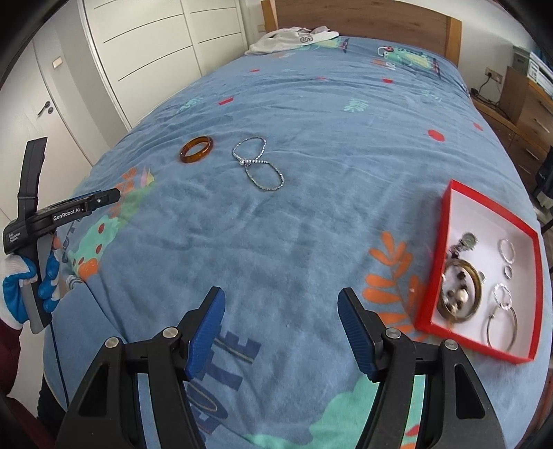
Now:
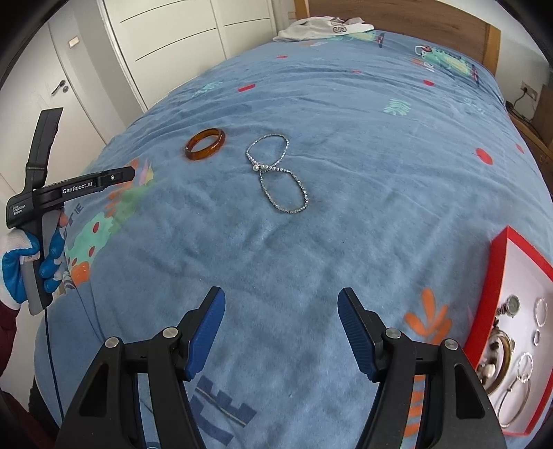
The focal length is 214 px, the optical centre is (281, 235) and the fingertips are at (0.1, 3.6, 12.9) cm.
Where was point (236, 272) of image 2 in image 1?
[234, 235]
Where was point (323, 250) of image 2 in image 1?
[299, 212]
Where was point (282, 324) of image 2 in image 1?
[274, 266]
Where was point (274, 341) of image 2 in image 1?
[269, 279]
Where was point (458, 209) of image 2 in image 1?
[408, 175]
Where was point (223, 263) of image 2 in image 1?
[222, 231]
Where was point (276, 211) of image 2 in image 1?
[261, 190]
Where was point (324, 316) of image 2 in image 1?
[305, 255]
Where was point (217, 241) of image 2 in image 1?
[217, 217]
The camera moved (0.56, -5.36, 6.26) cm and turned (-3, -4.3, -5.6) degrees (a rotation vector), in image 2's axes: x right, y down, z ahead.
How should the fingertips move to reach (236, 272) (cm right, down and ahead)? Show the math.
Same point in image 1: (234, 235)
Lens distortion: small
With the camera's turn undone = (234, 235) rotated by (3, 4.3, 5.6) degrees = (251, 220)
Disparity in y = 220 − 272 = -52 px
Pixels from centre = 220 − 235 = -15 px
Depth = (focal length × move down − pixels from centre × move ahead) / disparity = (214 × (-5.36) − (-15) × 6.26) / (-52) = (-1147.04 − (-93.9)) / (-52) = -1053.14 / (-52) = 20.3 cm
Right of the camera = (x − centre x) × depth / focal length = (236 − 281) × 20.3 / 214 = -4.3 cm
Down from the camera = (y − centre y) × depth / focal length = (272 − 235) × 20.3 / 214 = 3.5 cm
Offset = (right, down, depth) − fingertips = (-4.3, 3.5, 20.3) − (0.1, 3.6, 12.9) = (-4.4, -0.1, 7.4) cm
Would closing now pinch that exact spot? no
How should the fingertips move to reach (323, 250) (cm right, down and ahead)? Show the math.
Same point in image 1: (299, 212)
Lens distortion: small
With the camera's turn undone = (299, 212) rotated by (3, 4.3, 5.6) degrees = (318, 203)
Disparity in y = 203 − 250 = -47 px
Pixels from centre = 203 − 235 = -32 px
Depth = (focal length × move down − pixels from centre × move ahead) / disparity = (214 × (-5.36) − (-32) × 6.26) / (-47) = (-1147.04 − (-200.32)) / (-47) = -946.72 / (-47) = 20.1 cm
Right of the camera = (x − centre x) × depth / focal length = (323 − 281) × 20.1 / 214 = 3.9 cm
Down from the camera = (y − centre y) × depth / focal length = (250 − 235) × 20.1 / 214 = 1.4 cm
Offset = (right, down, depth) − fingertips = (3.9, 1.4, 20.1) − (0.1, 3.6, 12.9) = (3.8, -2.2, 7.2) cm
Would closing now pinch that exact spot? no
